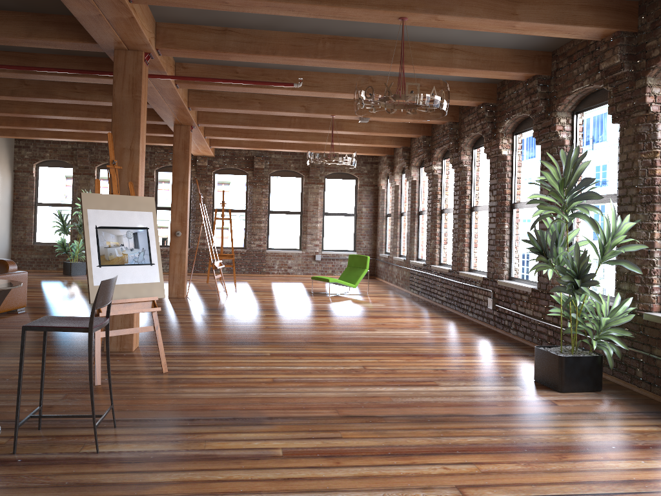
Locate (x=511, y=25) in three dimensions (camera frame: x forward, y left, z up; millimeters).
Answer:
(4949, -1567, 1696)

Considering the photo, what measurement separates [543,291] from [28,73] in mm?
6761

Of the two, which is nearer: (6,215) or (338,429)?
(338,429)

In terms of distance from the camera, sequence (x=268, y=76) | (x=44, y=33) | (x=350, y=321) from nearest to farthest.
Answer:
(x=44, y=33)
(x=268, y=76)
(x=350, y=321)

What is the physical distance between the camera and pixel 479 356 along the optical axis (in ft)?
20.1

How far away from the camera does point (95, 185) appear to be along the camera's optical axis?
5015 millimetres

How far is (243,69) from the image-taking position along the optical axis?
24.4ft

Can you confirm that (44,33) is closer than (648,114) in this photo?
No

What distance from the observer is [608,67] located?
16.9 feet

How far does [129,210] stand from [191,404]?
1908 millimetres

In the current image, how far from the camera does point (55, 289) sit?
1095 centimetres

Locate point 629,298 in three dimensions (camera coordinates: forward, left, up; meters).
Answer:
(4.83, -2.52, -0.65)

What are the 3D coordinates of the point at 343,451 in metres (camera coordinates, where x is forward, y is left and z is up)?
(3.40, -0.07, -1.37)

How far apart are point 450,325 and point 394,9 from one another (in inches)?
190

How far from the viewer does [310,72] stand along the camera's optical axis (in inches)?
298

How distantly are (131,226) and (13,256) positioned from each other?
11123 mm

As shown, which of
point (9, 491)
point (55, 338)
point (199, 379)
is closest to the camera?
point (9, 491)

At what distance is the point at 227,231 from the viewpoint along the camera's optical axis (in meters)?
15.2

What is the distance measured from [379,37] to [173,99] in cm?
342

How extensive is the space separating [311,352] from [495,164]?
386 cm

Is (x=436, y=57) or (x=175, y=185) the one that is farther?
(x=175, y=185)

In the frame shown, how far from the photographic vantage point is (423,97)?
448cm

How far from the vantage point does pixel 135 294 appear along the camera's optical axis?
5006mm
